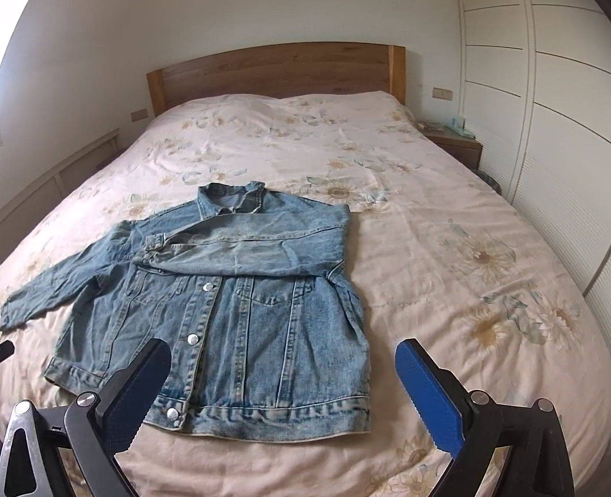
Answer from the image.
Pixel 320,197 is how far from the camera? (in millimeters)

642 millimeters

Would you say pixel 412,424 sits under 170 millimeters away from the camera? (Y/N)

N

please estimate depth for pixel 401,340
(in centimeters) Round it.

34 centimeters

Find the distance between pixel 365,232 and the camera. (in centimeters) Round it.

52 centimeters

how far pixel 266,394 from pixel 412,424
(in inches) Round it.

7 inches

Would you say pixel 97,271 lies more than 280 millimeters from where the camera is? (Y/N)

Y

